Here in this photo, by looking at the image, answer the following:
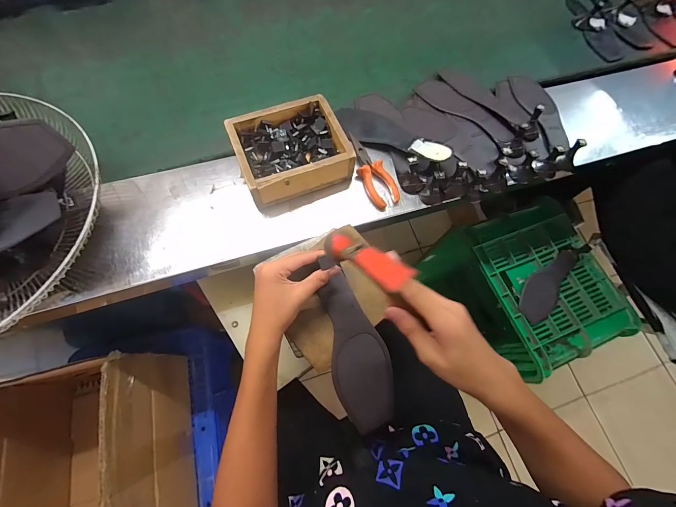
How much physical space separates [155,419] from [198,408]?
19.9 centimetres

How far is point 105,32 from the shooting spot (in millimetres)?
674

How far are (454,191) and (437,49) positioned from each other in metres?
0.39

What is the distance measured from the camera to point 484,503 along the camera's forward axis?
30.2 centimetres

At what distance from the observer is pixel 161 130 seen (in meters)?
0.60

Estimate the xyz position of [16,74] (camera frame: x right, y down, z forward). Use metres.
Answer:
(-0.701, -0.390, 0.648)

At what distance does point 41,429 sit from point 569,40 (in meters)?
1.58

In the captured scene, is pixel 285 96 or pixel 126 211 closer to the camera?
pixel 126 211

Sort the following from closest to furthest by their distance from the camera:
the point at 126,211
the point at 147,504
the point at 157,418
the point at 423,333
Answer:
the point at 423,333 < the point at 126,211 < the point at 147,504 < the point at 157,418

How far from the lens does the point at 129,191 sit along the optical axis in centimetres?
53.4

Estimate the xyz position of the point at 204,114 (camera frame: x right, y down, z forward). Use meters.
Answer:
(-0.279, -0.291, 0.622)

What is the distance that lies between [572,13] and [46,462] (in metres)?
1.71

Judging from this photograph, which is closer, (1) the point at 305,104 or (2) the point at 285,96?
(1) the point at 305,104

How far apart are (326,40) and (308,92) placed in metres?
0.16

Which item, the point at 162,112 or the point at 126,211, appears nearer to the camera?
the point at 126,211

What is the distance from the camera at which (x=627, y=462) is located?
3.745 ft

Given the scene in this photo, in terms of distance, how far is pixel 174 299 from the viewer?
0.99 metres

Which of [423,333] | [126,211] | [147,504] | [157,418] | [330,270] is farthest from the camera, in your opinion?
[157,418]

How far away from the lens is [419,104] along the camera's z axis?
607mm

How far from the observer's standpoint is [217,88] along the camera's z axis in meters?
0.64

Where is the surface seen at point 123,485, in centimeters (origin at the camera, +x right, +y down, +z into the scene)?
(-38.7, 41.9, 53.5)

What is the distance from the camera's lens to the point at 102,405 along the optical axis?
0.54 meters

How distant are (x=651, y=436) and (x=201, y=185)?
1.83 meters
